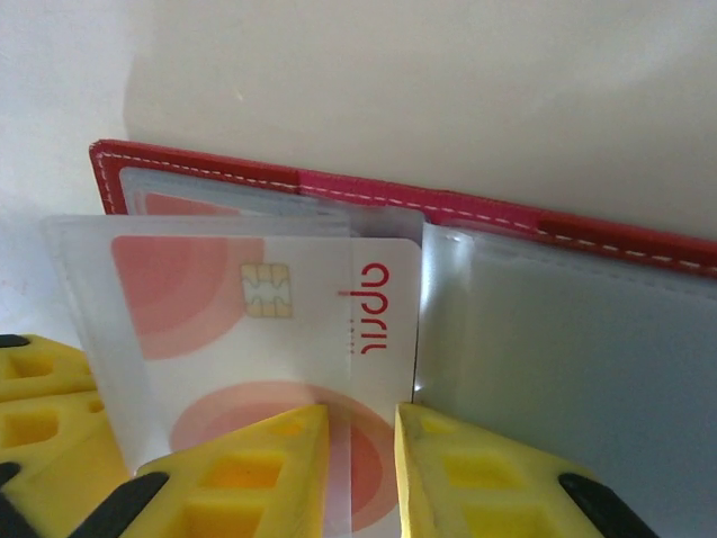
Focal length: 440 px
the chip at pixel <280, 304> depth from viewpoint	8.1cm
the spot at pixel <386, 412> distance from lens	9.1cm
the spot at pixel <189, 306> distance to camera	8.2cm
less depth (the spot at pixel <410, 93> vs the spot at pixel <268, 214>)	The spot at pixel <410, 93>
